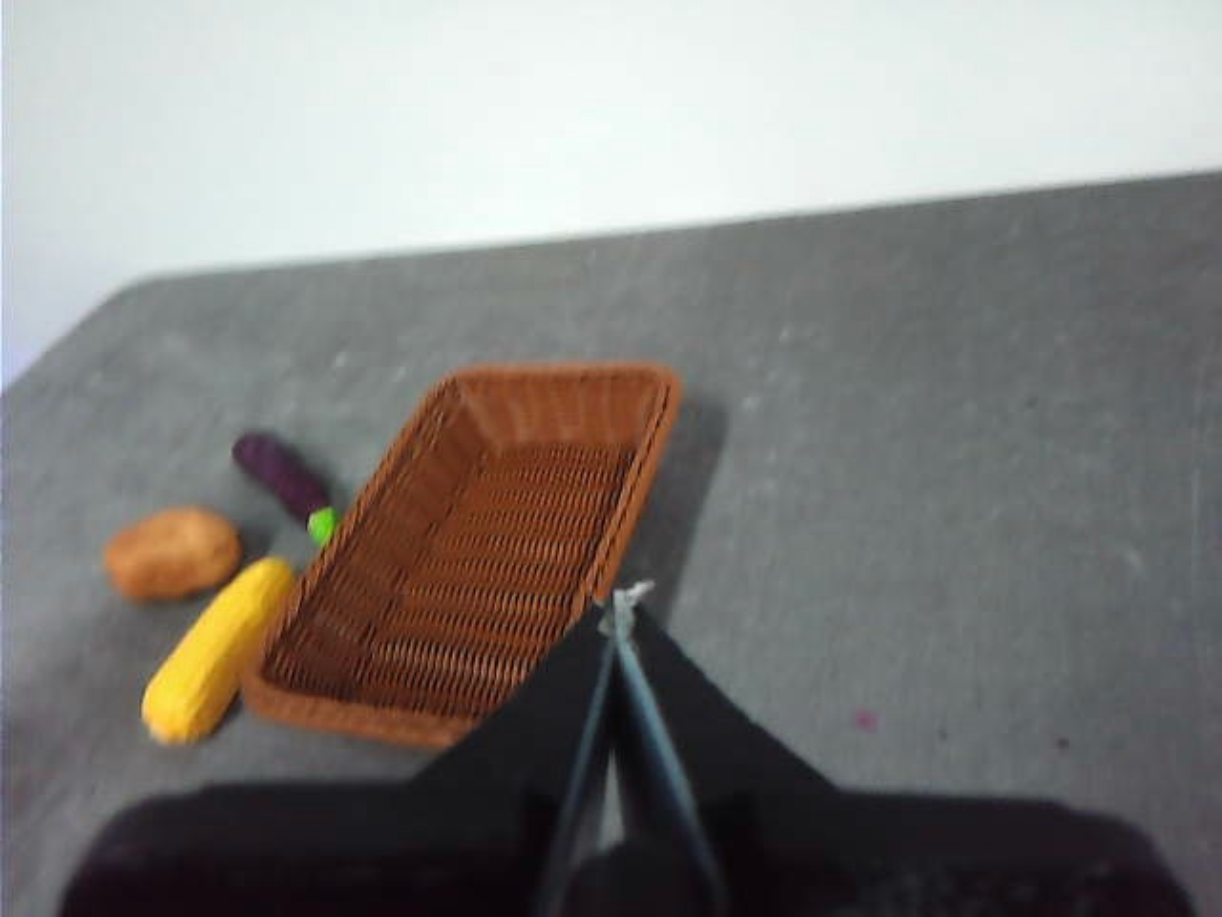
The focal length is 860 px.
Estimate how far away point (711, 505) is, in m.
0.559
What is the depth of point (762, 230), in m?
0.787
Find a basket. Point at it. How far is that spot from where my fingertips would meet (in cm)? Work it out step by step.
Where the fingertips would meet: at (633, 662), depth ≈ 12.3 cm
Basket: at (493, 516), depth ≈ 59.0 cm
Forward = object depth − fingertip depth = 59.0 − 12.3 = 46.7 cm
Right of the fingertips ≈ -9.2 cm
Down from the fingertips ≈ 1.2 cm
Distance = √(forward² + right² + down²) = √(46.7² + (-9.2)² + 1.2²) = 47.6 cm
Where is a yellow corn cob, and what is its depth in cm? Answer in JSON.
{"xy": [188, 696], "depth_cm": 50.2}
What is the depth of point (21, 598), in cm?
65.1
